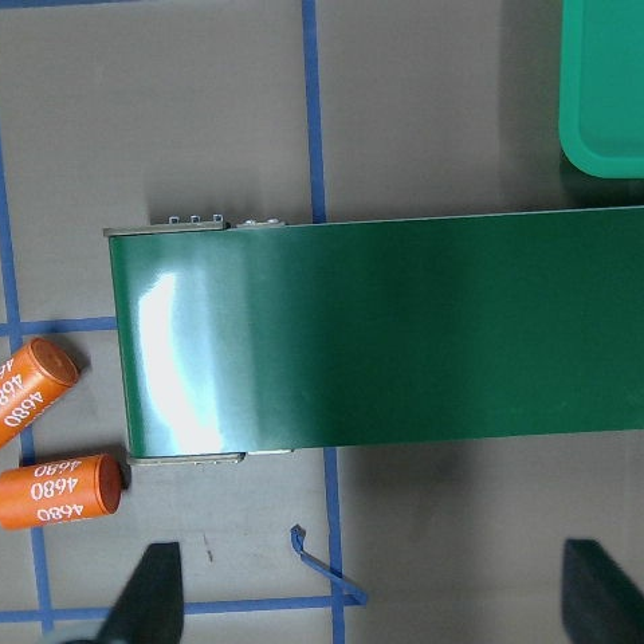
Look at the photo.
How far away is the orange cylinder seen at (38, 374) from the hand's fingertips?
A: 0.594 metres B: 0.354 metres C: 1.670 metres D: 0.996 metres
B: 0.354 metres
